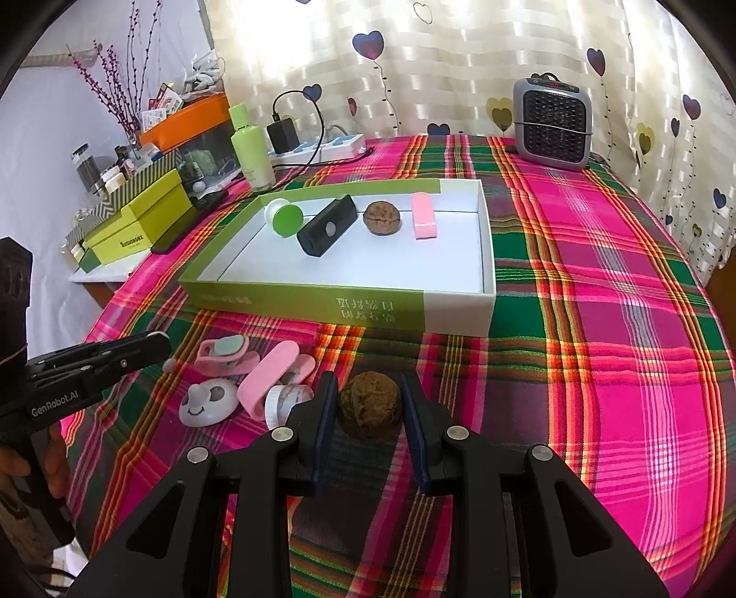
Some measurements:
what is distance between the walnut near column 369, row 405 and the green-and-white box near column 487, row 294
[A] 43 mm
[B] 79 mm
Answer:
B
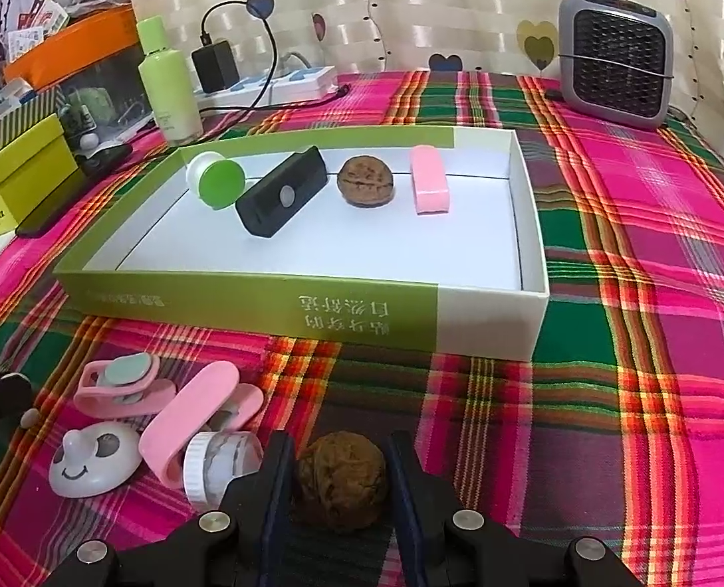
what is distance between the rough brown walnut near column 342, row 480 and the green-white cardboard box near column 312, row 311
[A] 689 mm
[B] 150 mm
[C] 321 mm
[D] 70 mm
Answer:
D
